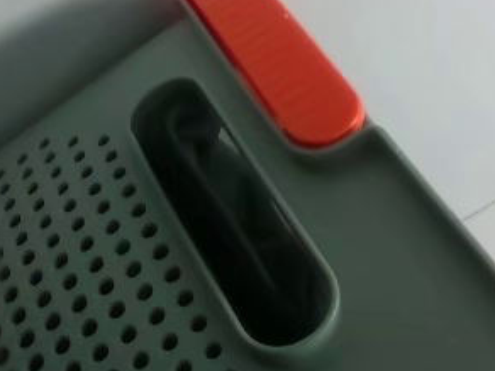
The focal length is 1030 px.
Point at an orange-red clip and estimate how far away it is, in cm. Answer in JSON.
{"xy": [273, 49], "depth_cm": 32.2}
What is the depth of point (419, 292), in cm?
26.7
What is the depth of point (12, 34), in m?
0.391
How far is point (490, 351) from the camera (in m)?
0.254
